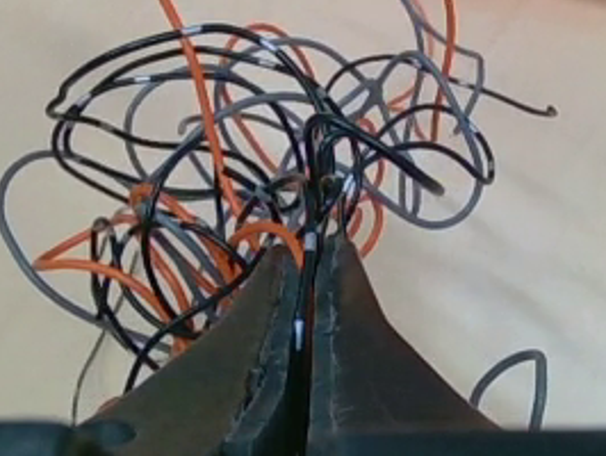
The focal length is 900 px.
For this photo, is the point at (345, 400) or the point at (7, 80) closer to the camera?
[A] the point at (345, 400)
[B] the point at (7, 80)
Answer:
A
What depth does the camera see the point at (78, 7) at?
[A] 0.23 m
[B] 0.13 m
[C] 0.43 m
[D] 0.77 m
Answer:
C
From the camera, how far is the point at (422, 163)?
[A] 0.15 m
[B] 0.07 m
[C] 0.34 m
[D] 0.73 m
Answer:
C
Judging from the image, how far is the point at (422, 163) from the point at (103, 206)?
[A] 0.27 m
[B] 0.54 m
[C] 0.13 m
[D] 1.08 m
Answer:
C
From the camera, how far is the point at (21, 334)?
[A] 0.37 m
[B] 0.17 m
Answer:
A
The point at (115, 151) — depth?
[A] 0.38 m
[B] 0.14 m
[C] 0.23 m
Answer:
A
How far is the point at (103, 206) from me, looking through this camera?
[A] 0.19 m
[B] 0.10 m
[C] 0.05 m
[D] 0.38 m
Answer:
D
